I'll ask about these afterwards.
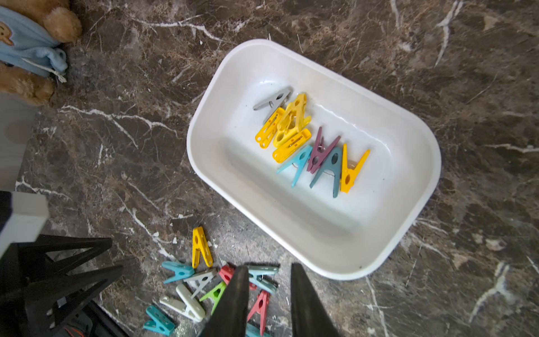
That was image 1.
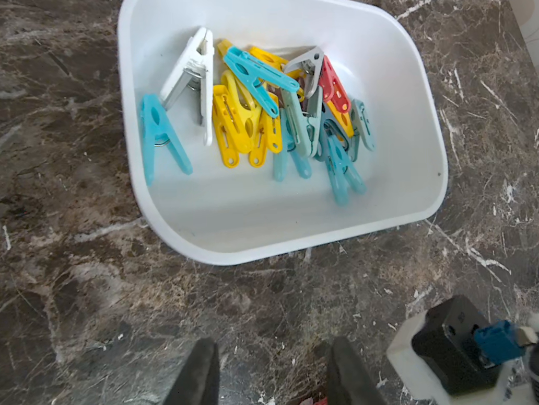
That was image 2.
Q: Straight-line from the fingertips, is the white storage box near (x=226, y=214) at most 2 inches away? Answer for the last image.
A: no
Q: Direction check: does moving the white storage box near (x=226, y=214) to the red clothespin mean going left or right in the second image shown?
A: right
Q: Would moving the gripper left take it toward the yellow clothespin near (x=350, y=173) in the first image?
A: no
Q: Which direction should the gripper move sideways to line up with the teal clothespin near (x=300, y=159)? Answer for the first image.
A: right
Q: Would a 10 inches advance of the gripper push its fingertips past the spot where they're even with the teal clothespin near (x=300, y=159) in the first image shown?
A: yes
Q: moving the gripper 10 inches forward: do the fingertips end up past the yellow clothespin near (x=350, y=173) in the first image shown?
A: yes
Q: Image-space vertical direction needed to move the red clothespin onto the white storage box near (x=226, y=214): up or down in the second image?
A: down
